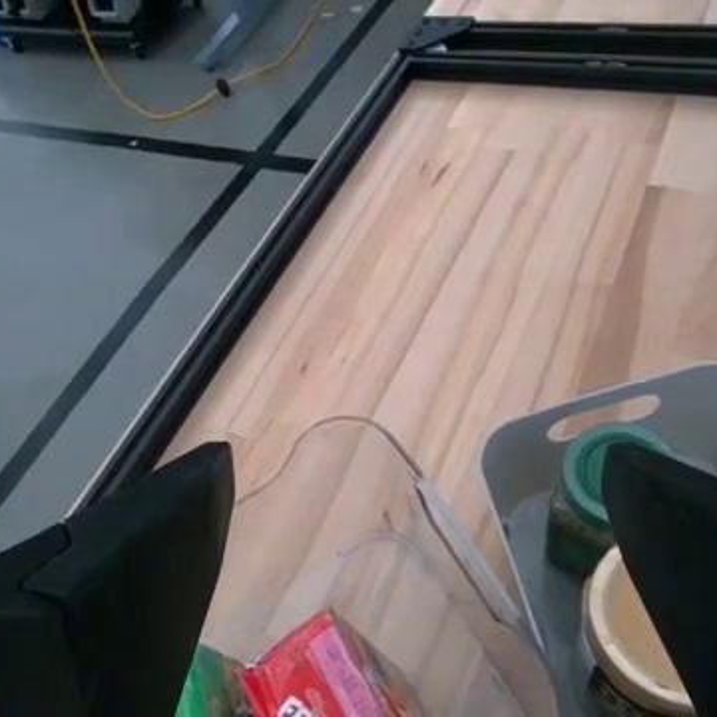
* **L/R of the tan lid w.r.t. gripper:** right
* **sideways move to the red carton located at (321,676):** 25 millimeters to the left
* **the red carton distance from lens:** 221 millimeters
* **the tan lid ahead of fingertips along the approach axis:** 78 millimeters
